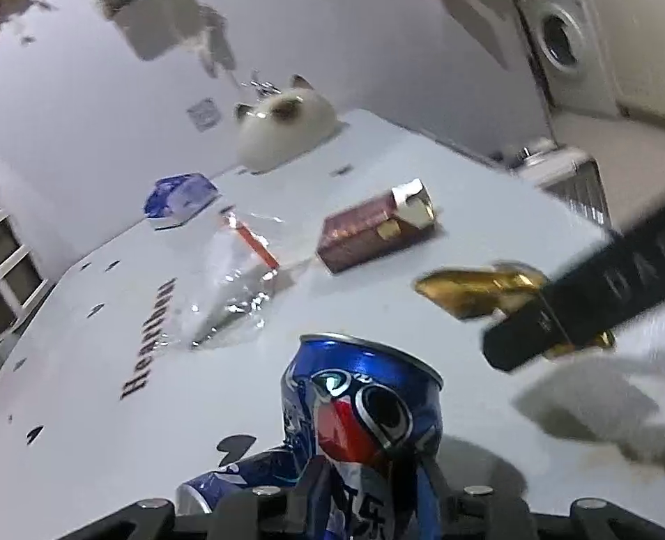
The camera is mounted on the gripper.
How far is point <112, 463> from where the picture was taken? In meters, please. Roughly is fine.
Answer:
About 0.31 m.
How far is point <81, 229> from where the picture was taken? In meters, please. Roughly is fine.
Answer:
About 1.02 m.
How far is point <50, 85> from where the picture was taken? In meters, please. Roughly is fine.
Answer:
About 0.90 m.
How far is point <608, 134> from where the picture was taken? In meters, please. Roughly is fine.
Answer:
About 2.28 m.
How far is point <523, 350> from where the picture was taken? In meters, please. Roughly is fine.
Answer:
About 0.16 m.
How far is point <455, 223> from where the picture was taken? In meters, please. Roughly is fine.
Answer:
About 0.38 m.
